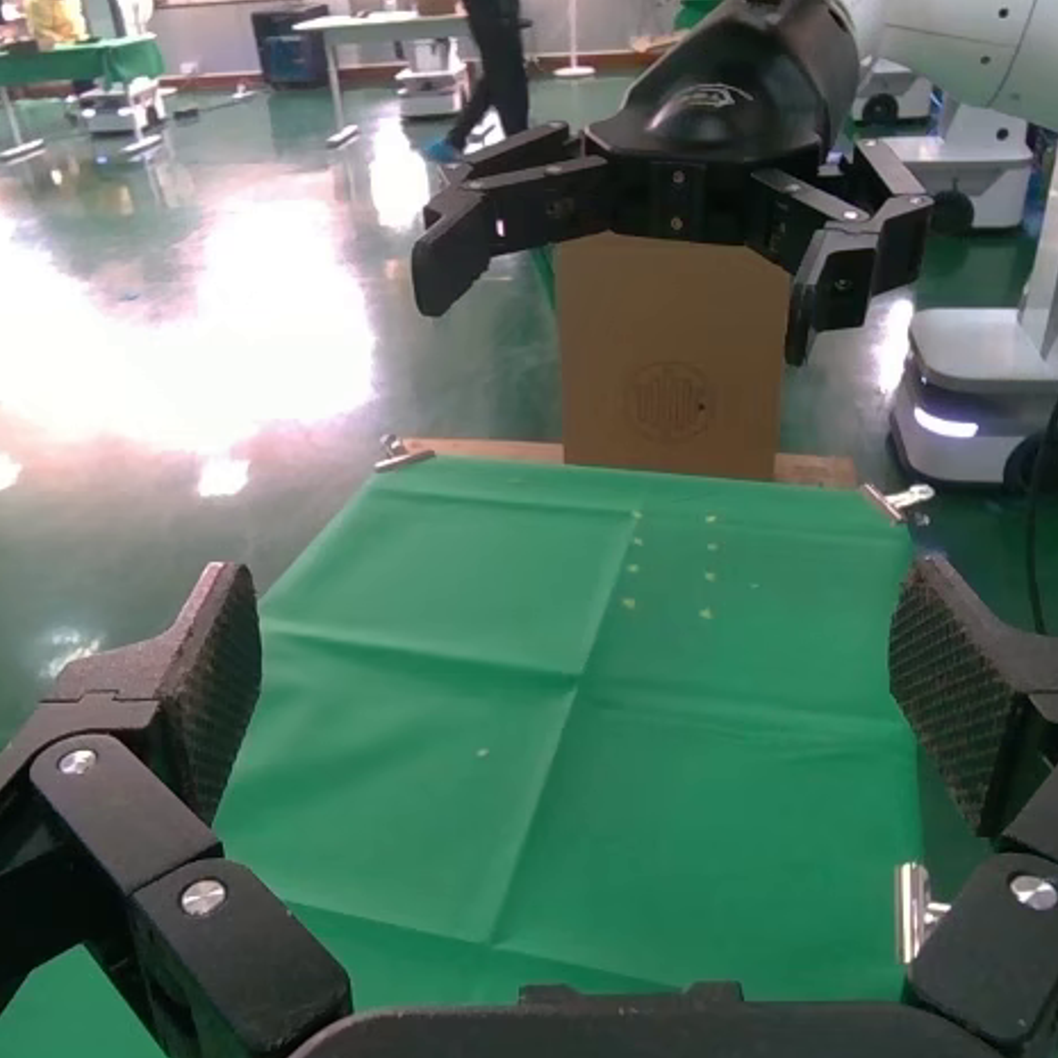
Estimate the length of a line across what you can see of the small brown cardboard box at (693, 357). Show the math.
Actual span ≈ 38.2 cm
Opposite edges: (560, 348), (781, 363)
Span in the image = sqrt((781 - 560)^2 + (363 - 348)^2) = 222 px
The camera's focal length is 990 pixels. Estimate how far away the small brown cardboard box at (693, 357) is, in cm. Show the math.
Distance from the camera = focal length * actual span / span in the image = 990 * 38.2 / 222 = 170.4 cm
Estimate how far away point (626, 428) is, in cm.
181.9
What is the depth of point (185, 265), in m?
3.835
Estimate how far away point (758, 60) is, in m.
0.314
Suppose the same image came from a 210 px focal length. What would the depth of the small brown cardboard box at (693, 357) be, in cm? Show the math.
Distance from the camera = focal length * actual span / span in the image = 210 * 38.2 / 222 = 36.1 cm
